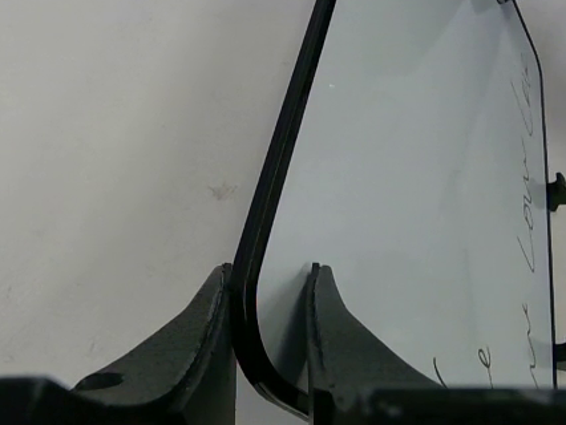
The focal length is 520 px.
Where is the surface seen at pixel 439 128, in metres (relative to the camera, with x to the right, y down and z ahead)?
(0.077, -0.041, 0.256)

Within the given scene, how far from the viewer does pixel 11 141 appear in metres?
0.34

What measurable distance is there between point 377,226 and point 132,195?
21.5 cm

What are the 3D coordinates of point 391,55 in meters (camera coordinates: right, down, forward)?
(0.047, -0.068, 0.227)

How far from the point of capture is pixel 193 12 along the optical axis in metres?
0.44

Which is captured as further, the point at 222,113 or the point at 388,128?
the point at 222,113

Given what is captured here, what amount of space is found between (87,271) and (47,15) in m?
0.21

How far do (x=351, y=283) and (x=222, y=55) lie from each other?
31.4 centimetres

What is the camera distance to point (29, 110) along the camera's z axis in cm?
36.0

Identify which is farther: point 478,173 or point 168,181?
point 168,181

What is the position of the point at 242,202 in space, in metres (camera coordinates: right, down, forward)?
(-0.029, -0.007, 0.372)

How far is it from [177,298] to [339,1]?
0.674 feet

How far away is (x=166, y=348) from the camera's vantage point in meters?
0.09

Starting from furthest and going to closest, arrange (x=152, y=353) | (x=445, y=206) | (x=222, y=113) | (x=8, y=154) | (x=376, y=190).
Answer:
1. (x=222, y=113)
2. (x=8, y=154)
3. (x=445, y=206)
4. (x=376, y=190)
5. (x=152, y=353)

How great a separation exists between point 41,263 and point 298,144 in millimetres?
224

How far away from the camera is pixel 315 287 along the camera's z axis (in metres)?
0.12

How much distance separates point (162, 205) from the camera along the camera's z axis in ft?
1.16

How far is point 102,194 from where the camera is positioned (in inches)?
13.62

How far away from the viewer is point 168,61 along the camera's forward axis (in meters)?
0.41

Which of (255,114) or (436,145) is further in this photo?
(255,114)

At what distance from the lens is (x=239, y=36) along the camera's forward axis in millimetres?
444

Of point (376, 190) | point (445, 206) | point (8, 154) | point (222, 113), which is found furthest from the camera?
point (222, 113)

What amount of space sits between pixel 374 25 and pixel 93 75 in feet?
0.81
